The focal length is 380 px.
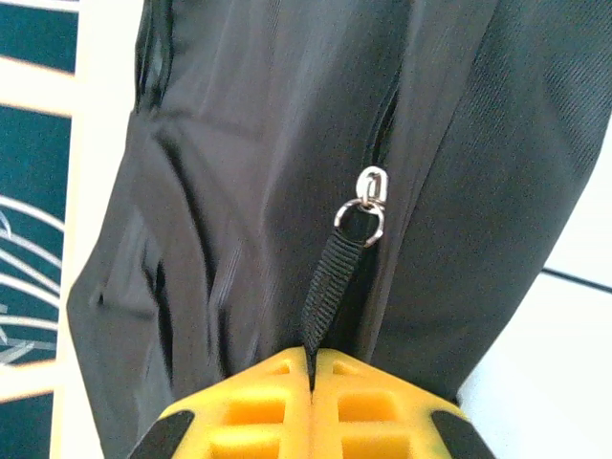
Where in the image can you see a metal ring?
(360, 220)

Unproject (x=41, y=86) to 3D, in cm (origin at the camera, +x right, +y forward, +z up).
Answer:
(-28.3, 40.4, 15.7)

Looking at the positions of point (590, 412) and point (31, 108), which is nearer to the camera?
point (590, 412)

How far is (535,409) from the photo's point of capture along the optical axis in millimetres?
153

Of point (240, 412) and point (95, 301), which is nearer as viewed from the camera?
point (240, 412)

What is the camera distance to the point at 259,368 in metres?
0.080

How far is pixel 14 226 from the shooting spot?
0.421 m

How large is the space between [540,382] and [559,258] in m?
0.051

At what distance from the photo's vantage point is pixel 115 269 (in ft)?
0.975

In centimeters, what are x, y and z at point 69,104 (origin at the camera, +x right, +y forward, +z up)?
(-26.5, 42.2, 14.3)

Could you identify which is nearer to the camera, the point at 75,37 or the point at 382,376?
the point at 382,376

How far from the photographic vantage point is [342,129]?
11.7 cm

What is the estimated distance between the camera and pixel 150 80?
28.7cm

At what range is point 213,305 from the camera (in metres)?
0.202

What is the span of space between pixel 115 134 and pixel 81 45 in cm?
9.9

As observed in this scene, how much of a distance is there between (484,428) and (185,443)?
160 mm

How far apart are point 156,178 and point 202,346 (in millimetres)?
120

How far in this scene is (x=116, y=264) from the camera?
29.7 cm
